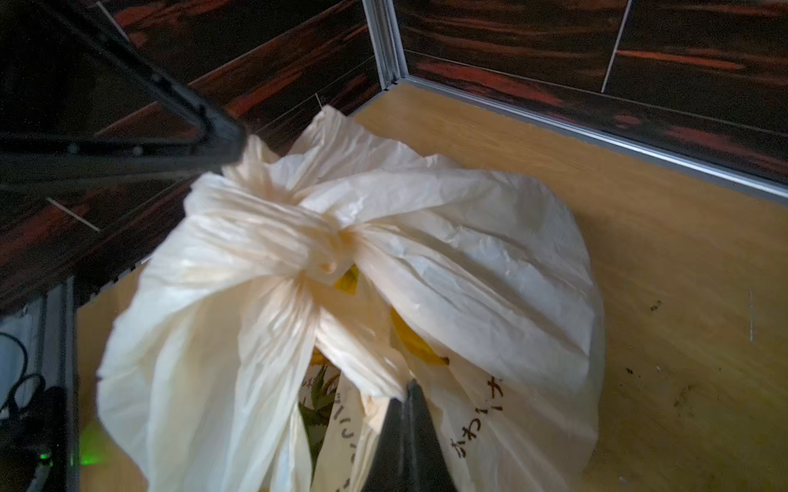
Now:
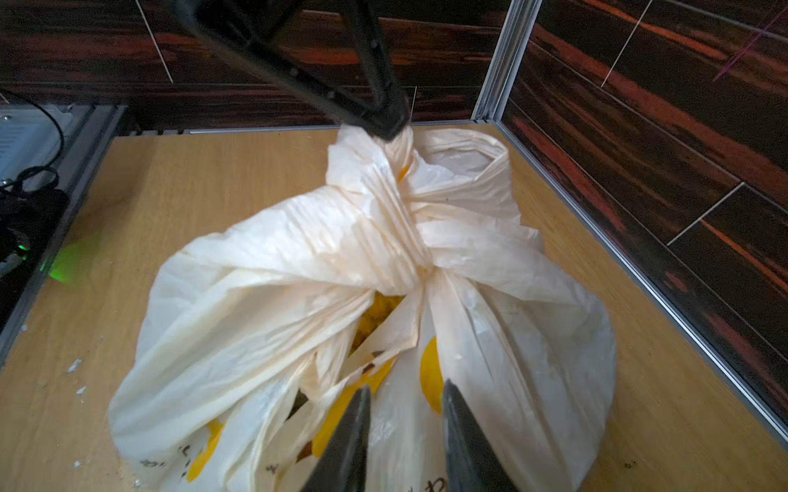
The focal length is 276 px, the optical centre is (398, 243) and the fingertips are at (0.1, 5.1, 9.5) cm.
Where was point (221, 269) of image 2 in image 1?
[141, 366]
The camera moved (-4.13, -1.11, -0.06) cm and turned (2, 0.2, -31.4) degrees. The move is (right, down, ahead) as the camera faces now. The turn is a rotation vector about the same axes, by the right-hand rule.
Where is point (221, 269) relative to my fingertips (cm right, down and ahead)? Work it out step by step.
Match in image 1: (141, 366)
Lens distortion: small
Without the rotation = (141, 366) rotated by (-2, -0.2, 31.4) degrees = (108, 223)
Parallax in x = 108 − 221 = -113 px
Pixels from centre = 108 − 398 = -290 px
Depth = (focal length × move right − pixels from centre × move ahead) ÷ parallax = (276 × (-4.13) − (-290) × (-0.06)) ÷ (-113) = (-1139.88 − 17.4) ÷ (-113) = -1157.28 ÷ (-113) = 10.2 cm
Right of the camera = (x − centre x) × depth ÷ focal length = (221 − 398) × 10.2 ÷ 276 = -6.5 cm
Down from the camera = (y − centre y) × depth ÷ focal length = (269 − 243) × 10.2 ÷ 276 = 1.0 cm
From the fingertips = (right, down, depth) − fingertips = (-6.5, 1.0, 10.2) − (0.1, 5.1, 9.5) = (-6.6, -4.1, 0.7) cm
Would closing now pinch that exact spot? no
